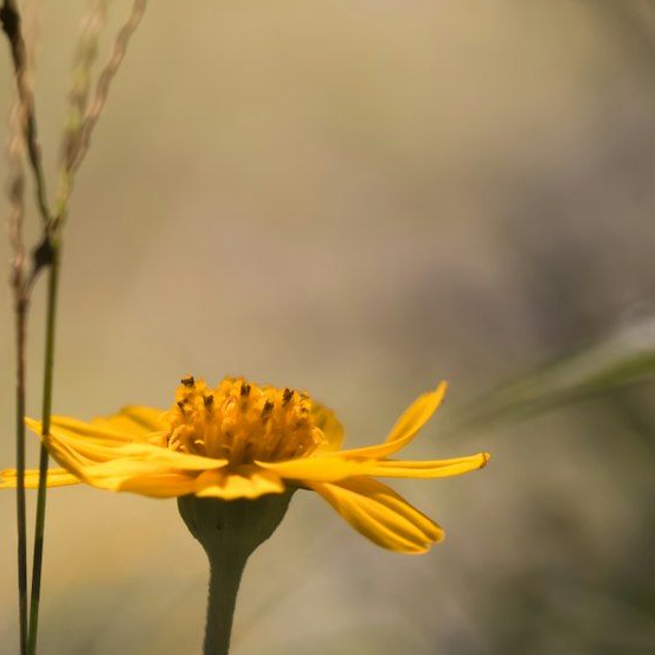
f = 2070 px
Question: What length does the flower center at (242, 421) have (cm)?
Answer: 1.5

Question: Give the true size of the yellow petal at (367, 467) along its longest axis. [cm]
Answer: 2.1

